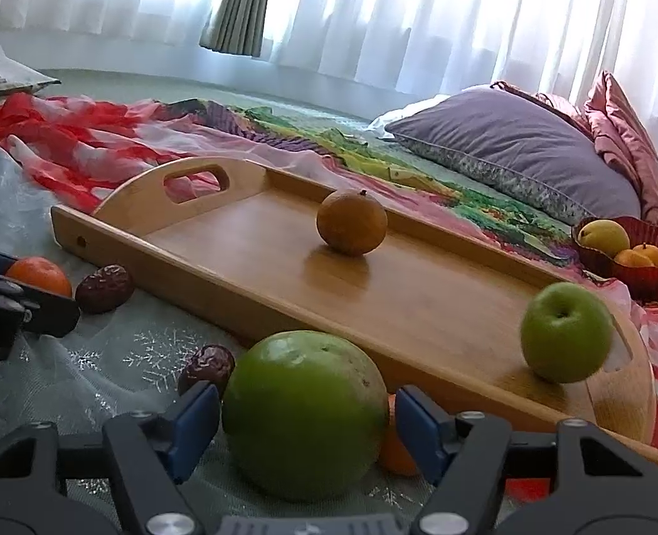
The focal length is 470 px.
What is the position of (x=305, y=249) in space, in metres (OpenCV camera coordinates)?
(-0.017, -0.013, 0.334)

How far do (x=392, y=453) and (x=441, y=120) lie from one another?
1083 mm

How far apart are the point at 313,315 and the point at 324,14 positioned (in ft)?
6.134

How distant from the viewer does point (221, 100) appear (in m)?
1.325

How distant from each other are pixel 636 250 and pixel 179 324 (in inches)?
25.31

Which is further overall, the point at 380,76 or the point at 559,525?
the point at 380,76

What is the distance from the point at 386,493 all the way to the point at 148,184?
0.251 metres

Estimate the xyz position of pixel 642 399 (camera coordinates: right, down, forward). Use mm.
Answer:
(174, 71, 209)

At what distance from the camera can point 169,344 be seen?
203 millimetres

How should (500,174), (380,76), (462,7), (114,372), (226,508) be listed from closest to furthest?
(226,508) < (114,372) < (500,174) < (462,7) < (380,76)

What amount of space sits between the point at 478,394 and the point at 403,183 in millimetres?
534

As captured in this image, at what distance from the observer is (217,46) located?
1683 mm

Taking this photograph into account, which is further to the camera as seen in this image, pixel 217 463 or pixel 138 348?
pixel 138 348

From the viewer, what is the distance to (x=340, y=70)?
1787 millimetres

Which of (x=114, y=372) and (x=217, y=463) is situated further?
(x=114, y=372)

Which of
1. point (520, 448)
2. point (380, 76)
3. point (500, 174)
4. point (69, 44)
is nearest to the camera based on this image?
point (520, 448)

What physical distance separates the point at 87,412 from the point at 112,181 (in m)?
0.280

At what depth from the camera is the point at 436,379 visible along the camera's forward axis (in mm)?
193

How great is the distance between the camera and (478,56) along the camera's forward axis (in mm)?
1592

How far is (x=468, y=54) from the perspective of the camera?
1.601 m

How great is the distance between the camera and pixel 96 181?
0.376 m

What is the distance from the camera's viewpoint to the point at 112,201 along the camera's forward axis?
27.0cm

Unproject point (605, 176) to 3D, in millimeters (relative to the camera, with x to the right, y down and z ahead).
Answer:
(628, -208, 914)
